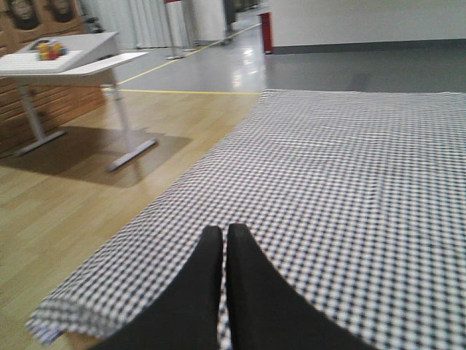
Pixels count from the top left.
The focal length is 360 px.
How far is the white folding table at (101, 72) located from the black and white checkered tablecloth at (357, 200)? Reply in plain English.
The 3D distance between the white folding table at (101, 72) and the black and white checkered tablecloth at (357, 200) comes to 184cm.
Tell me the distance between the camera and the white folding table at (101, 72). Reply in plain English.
The camera sees the white folding table at (101, 72) at a depth of 225cm.
